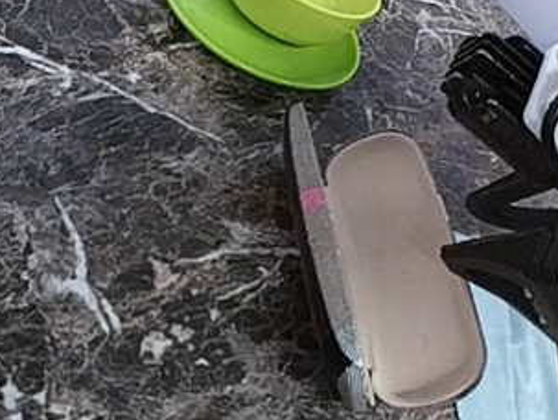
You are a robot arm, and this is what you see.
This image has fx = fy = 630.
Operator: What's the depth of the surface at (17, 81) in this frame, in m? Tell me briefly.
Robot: The surface at (17, 81) lies at roughly 0.305 meters from the camera.
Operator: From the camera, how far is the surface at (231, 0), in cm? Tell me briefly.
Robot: The surface at (231, 0) has a depth from the camera of 41.8 centimeters.
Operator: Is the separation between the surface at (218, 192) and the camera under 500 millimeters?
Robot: Yes.
